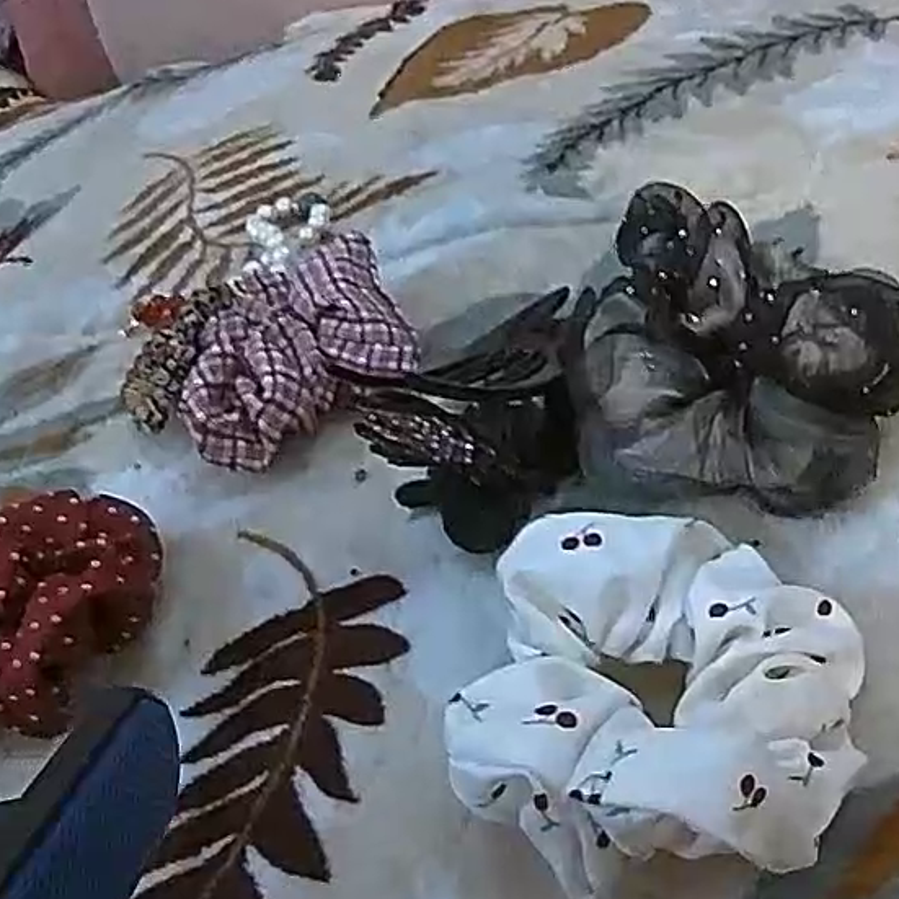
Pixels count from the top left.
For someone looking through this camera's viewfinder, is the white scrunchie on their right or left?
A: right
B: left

A: right

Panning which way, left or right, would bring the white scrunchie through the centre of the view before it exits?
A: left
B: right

B: right

